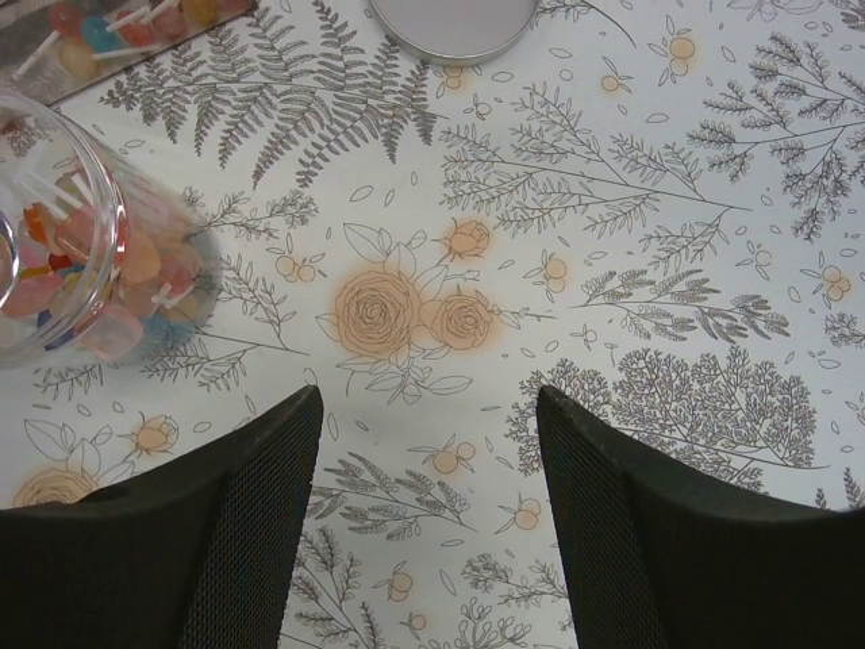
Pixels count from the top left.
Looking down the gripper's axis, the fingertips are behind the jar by 3.5 centimetres.
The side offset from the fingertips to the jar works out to 9.5 centimetres left.
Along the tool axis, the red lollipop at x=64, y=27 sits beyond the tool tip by 17.7 centimetres.
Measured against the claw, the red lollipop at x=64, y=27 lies left.
